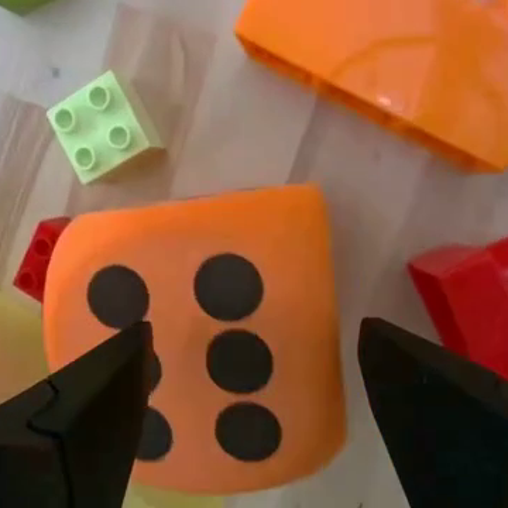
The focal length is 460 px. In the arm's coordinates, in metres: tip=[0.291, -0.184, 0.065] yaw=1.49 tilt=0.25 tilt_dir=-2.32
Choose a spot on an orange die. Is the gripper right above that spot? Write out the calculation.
Orange die: at (199, 343)
Spot straight below the gripper: (256, 337)
Offset right in the picture ~ -0.014 m
Offset up in the picture ~ -0.003 m
Picture right, in the arm's axes = (cos(yaw), sin(yaw)) = (cos(1.49), sin(1.49)) = (0.081, 0.997)
Picture up, in the arm's axes = (-sin(yaw), cos(yaw)) = (-0.997, 0.081)
Move = offset right * picture right + offset up * picture up = -0.014 * (0.081, 0.997) + (-0.003) * (-0.997, 0.081) = (0.002, -0.014) m
Goal = tip + move = (0.291, -0.184) + (0.002, -0.014) = (0.293, -0.198) m
Length of the move = sqrt(0.002**2 + (-0.014)**2) = 0.014 m
Lined up (within 0.02 m)? 0.014 < 0.02, so yes
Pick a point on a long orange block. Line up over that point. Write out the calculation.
Long orange block: at (411, 74)
Spot straight below the gripper: (256, 337)
Offset right in the picture ~ 0.040 m
Offset up in the picture ~ 0.067 m
Picture right, in the arm's axes = (cos(yaw), sin(yaw)) = (cos(1.49), sin(1.49)) = (0.081, 0.997)
Picture up, in the arm's axes = (-sin(yaw), cos(yaw)) = (-0.997, 0.081)
Move = offset right * picture right + offset up * picture up = 0.040 * (0.081, 0.997) + 0.067 * (-0.997, 0.081) = (-0.064, 0.045) m
Goal = tip + move = (0.291, -0.184) + (-0.064, 0.045) = (0.227, -0.139) m
Length of the move = sqrt((-0.064)**2 + 0.045**2) = 0.078 m
Lined up to begin with (within 0.02 m)? 0.078 >= 0.02, so no
